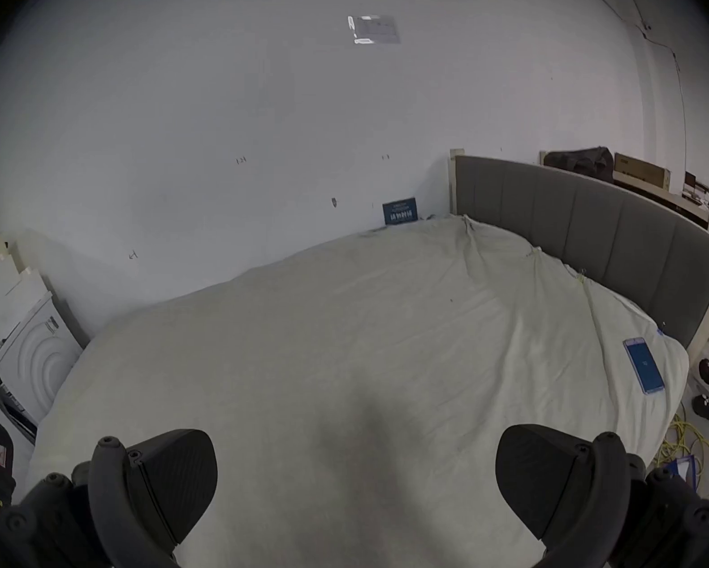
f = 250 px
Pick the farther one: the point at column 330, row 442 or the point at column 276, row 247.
The point at column 276, row 247 is farther.

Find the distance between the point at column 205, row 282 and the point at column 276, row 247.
That's roughly 38.1 cm.

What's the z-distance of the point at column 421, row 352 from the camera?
Roughly 50.6 cm.

